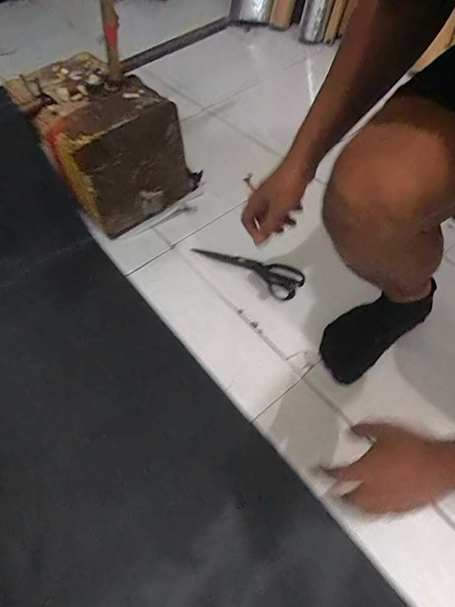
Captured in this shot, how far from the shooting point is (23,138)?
0.702 m

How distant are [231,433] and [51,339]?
1.328 feet

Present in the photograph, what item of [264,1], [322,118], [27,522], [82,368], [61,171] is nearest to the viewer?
[322,118]

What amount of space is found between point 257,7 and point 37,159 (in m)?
1.211

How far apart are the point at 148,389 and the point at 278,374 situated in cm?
28.3

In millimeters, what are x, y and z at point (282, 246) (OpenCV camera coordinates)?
(115, -119, 787)

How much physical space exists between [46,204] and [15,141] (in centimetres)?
12.8

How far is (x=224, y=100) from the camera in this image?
112.3 cm

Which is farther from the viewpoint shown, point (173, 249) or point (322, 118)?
point (173, 249)

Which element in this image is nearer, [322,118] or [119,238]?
[322,118]

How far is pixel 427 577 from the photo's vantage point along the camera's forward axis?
50.7 cm

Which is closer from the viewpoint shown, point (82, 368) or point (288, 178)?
point (288, 178)

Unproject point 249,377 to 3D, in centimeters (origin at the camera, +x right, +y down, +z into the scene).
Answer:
(3.8, 12.7, 64.6)

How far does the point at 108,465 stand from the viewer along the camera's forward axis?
69.0 centimetres

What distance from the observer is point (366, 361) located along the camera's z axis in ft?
2.124

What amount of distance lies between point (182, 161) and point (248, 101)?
447 mm

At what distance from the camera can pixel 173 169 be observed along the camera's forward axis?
0.834 m

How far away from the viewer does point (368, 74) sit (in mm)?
439

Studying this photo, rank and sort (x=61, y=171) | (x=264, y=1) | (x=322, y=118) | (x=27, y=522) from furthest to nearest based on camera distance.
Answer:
(x=264, y=1) > (x=61, y=171) > (x=27, y=522) > (x=322, y=118)

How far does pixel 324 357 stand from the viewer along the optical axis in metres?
0.661

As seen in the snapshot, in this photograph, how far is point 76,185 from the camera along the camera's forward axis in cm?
69.8

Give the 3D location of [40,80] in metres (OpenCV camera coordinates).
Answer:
(-0.381, -0.454, 0.746)

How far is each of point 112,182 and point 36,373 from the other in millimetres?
405
